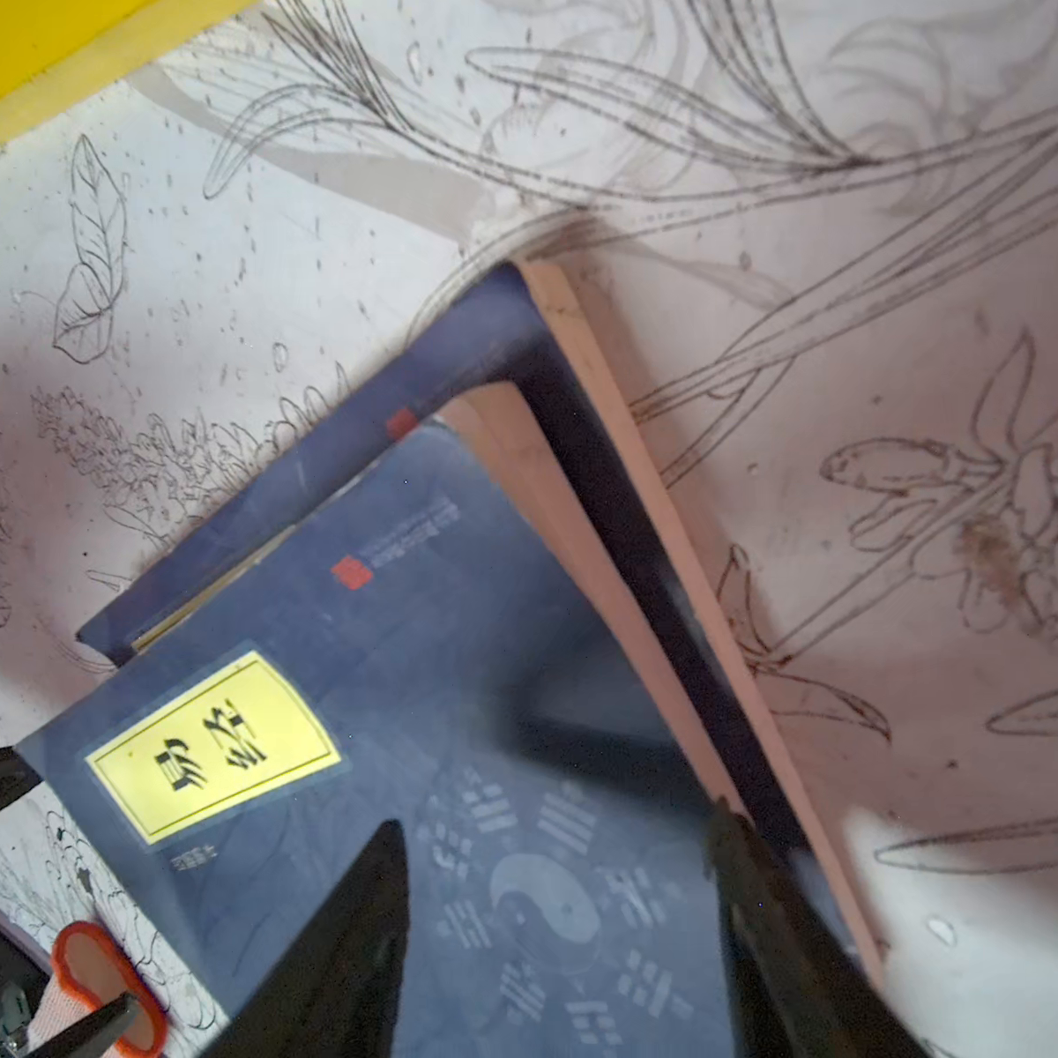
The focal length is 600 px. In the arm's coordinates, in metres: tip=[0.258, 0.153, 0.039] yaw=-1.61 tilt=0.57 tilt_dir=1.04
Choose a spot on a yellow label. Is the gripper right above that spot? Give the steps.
Yellow label: pixel (235, 740)
Spot straight below the gripper: (586, 806)
Error right in the picture ≈ -0.091 m
Error up in the picture ≈ -0.012 m, after correcting for the viewing angle (in raw pixels, the point is above the landing spot)
Picture right, in the arm's axes = (cos(yaw), sin(yaw)) = (cos(-1.61), sin(-1.61)) = (-0.039, -0.999)
Picture up, in the arm's axes = (-sin(yaw), cos(yaw)) = (0.999, -0.039)
Move = error right × picture right + error up × picture up = -0.091 × (-0.039, -0.999) + (-0.012) × (0.999, -0.039) = (-0.008, 0.091) m
Target = tip + move = (0.258, 0.153) + (-0.008, 0.091) = (0.250, 0.244) m
Distance to move = √((-0.008)² + 0.091²) = 0.091 m
Lined up (within 0.02 m)? 0.091 ≥ 0.02, so no
